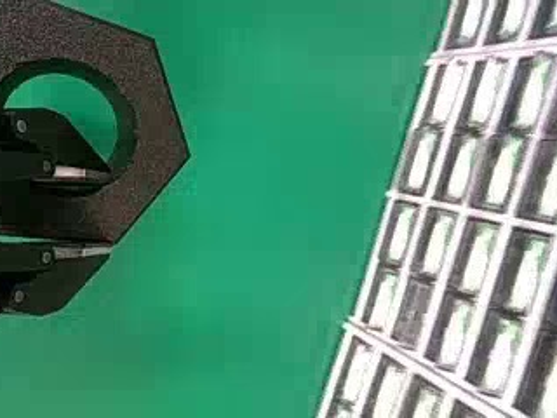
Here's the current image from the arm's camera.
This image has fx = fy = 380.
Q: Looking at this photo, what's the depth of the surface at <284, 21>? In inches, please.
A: 13.4
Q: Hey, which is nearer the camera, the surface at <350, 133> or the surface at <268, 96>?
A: surface at <268, 96>
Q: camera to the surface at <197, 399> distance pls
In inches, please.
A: 14.9
